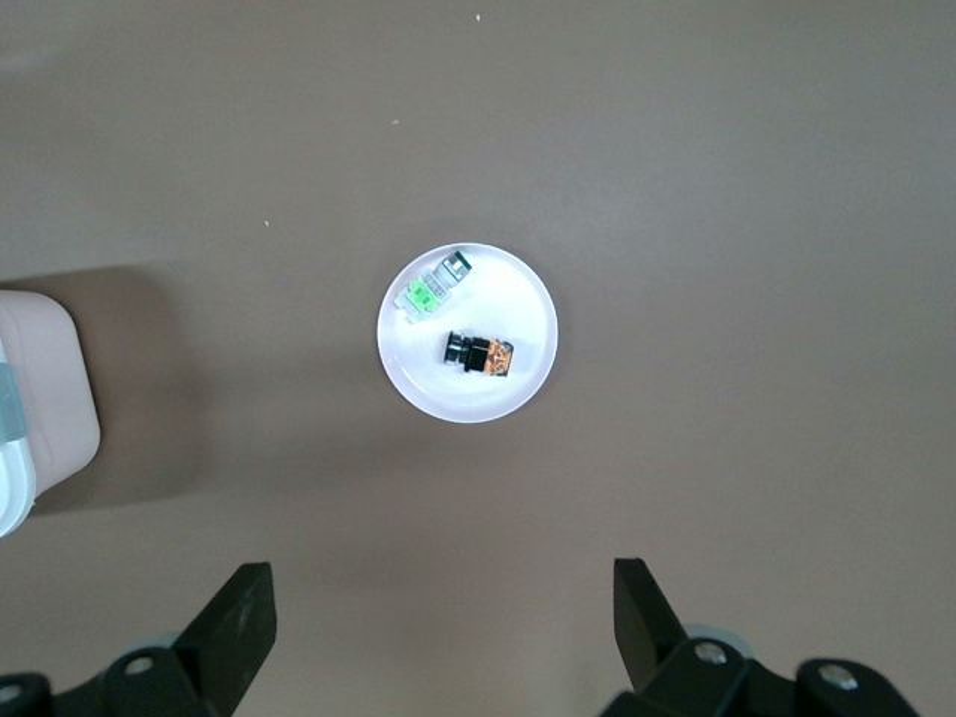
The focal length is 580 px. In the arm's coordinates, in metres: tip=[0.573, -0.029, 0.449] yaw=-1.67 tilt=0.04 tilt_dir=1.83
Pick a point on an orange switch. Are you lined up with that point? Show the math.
Orange switch: at (480, 354)
Where the gripper would land: (482, 365)
Offset right in the picture ≈ -0.001 m
Offset up in the picture ≈ 0.011 m
Picture right, in the arm's axes = (cos(yaw), sin(yaw)) = (cos(-1.67), sin(-1.67)) = (-0.099, -0.995)
Picture up, in the arm's axes = (-sin(yaw), cos(yaw)) = (0.995, -0.099)
Move = offset right × picture right + offset up × picture up = -0.001 × (-0.099, -0.995) + 0.011 × (0.995, -0.099) = (0.011, 0.000) m
New position = tip + move = (0.573, -0.029) + (0.011, 0.000) = (0.584, -0.029) m
Length of the move = √(0.011² + 0.000²) = 0.011 m
Lined up (within 0.02 m)? 0.011 < 0.02, so yes
